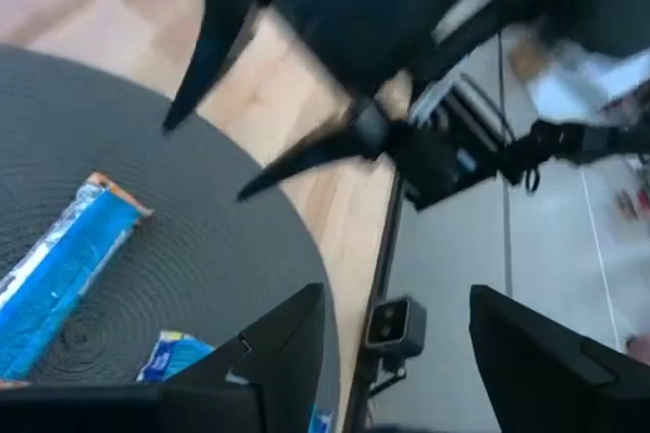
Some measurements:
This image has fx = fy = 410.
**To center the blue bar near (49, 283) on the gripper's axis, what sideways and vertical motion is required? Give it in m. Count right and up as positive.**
[-0.172, -0.042]

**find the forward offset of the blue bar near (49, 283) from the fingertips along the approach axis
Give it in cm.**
9.0

